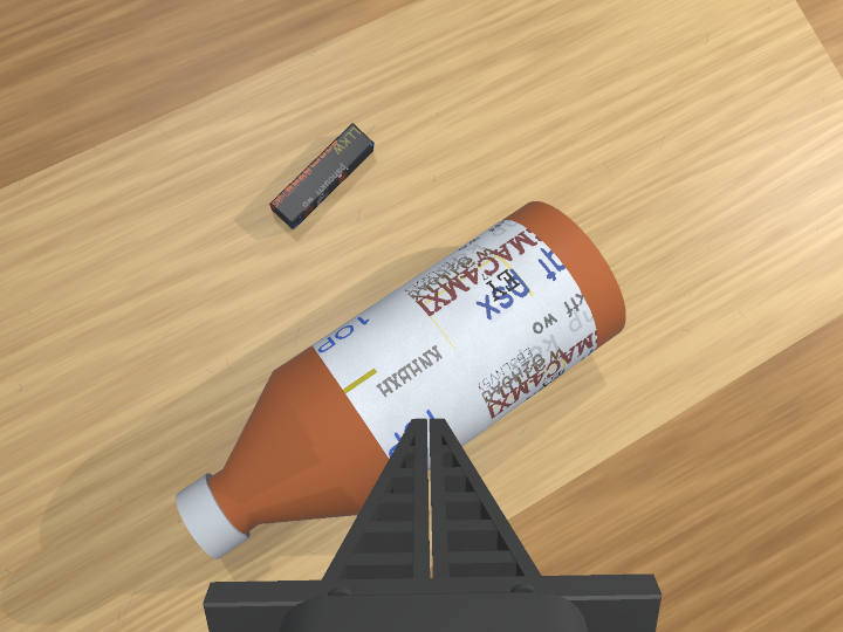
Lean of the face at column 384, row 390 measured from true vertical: 83°
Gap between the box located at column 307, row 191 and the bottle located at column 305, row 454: 5.5 centimetres
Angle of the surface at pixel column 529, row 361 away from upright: 57°
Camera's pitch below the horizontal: 80°
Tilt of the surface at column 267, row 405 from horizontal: 59°
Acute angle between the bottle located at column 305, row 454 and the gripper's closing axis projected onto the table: 33°
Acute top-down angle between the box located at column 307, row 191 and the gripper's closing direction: 46°
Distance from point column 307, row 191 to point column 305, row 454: 12.4 centimetres
